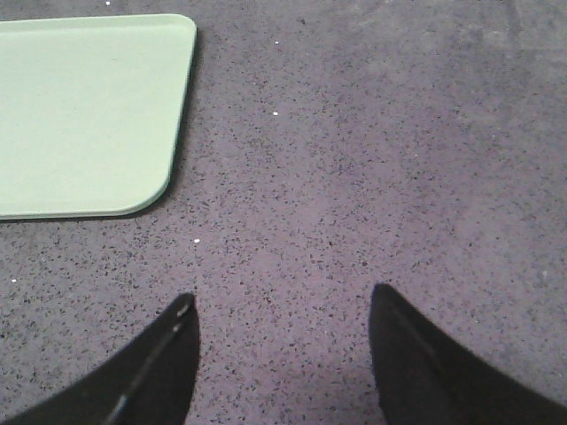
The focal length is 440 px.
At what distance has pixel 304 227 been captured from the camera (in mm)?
311

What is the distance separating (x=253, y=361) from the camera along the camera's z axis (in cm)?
25.6

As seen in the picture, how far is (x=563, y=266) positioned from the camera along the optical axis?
0.284m

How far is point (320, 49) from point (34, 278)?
1.070 ft

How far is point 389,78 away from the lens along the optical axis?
0.409 meters

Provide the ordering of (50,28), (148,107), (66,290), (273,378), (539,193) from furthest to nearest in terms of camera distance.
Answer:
1. (50,28)
2. (148,107)
3. (539,193)
4. (66,290)
5. (273,378)

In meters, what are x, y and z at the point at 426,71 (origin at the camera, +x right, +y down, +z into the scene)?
(0.137, -0.123, 0.413)

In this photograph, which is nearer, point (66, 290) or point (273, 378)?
point (273, 378)

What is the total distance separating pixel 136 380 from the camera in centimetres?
7.4

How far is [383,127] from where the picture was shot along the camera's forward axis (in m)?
0.370

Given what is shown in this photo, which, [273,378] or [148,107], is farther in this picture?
[148,107]

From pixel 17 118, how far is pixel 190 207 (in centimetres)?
19.5

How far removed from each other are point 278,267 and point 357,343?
0.070 metres

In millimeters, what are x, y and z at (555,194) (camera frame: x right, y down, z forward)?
(199, -6, 319)

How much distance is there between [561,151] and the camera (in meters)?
0.344

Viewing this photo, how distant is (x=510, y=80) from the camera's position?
0.400m

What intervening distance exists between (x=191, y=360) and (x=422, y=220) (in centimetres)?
24.3

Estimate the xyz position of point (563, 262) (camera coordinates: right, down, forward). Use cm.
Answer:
(18.4, 3.9, 28.6)

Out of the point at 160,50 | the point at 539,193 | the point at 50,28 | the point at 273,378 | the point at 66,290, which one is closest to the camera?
the point at 273,378

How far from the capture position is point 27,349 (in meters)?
0.266

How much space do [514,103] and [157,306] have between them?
0.336 metres

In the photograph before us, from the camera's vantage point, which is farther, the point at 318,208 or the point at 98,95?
the point at 98,95

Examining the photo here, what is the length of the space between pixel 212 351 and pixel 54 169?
0.204m
